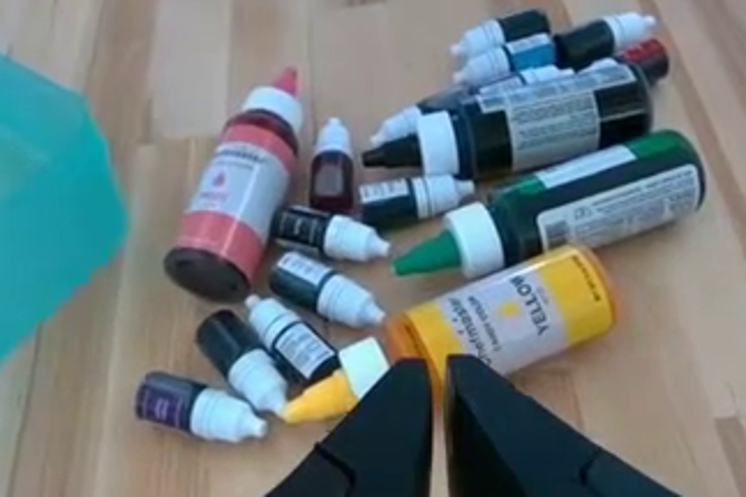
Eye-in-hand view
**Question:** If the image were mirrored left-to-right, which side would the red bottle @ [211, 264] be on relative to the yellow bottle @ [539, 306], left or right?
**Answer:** Right.

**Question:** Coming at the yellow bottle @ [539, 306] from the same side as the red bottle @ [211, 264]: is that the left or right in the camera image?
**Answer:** Left.

